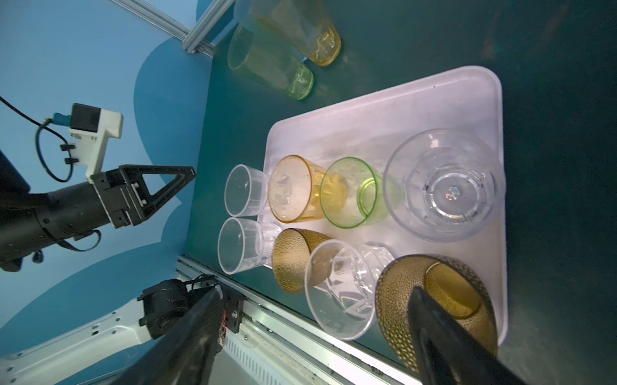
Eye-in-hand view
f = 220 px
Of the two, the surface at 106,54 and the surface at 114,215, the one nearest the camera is the surface at 114,215.
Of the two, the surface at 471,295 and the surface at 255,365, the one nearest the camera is the surface at 471,295.
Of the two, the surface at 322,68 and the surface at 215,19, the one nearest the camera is the surface at 322,68.
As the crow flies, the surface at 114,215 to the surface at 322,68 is 377 mm.
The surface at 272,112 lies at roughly 498 mm from the camera.
